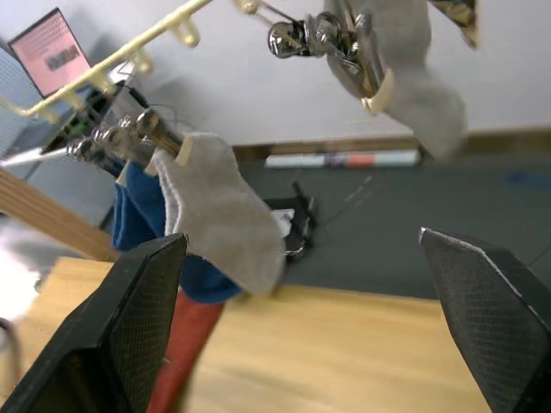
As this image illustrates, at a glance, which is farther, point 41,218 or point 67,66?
point 67,66

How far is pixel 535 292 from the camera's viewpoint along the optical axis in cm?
6.5

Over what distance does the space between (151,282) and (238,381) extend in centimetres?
29.0

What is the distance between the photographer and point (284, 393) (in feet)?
0.982

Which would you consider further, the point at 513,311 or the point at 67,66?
the point at 67,66

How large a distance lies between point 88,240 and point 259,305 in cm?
32.7

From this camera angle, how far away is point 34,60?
1.198 m

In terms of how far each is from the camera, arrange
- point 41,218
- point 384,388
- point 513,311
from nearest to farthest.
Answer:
point 513,311 → point 384,388 → point 41,218

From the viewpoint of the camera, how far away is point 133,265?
0.076 meters

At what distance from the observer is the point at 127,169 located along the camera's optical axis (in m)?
0.264

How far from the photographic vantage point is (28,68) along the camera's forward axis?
48.42 inches

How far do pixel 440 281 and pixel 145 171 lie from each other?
0.746ft

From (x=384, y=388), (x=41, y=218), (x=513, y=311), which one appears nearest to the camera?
(x=513, y=311)

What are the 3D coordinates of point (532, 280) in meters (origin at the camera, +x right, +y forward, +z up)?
(0.053, 0.068, -0.016)

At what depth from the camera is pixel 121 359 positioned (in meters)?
0.063

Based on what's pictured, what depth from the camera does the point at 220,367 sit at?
339 mm

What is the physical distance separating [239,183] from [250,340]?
0.160 metres

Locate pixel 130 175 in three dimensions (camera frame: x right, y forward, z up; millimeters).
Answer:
(-115, 265, 23)

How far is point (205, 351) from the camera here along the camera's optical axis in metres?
0.356

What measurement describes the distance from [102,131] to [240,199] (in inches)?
5.10

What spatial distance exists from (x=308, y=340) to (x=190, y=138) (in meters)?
0.212

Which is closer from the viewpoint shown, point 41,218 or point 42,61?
point 41,218

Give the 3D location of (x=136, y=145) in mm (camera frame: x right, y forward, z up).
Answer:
(-100, 241, 42)
